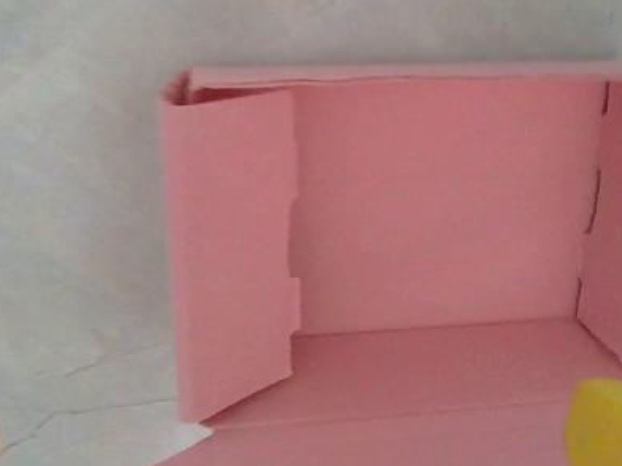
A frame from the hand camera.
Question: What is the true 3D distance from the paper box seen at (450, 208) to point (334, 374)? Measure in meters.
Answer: about 0.071 m

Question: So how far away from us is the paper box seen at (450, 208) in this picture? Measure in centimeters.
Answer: about 22.8 cm

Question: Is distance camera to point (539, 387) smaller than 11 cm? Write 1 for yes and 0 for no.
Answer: 0

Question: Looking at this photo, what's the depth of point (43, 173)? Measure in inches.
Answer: about 7.8 in

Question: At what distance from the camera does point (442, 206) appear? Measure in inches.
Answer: about 8.9 in

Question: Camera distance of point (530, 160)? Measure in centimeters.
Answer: about 22.6 cm

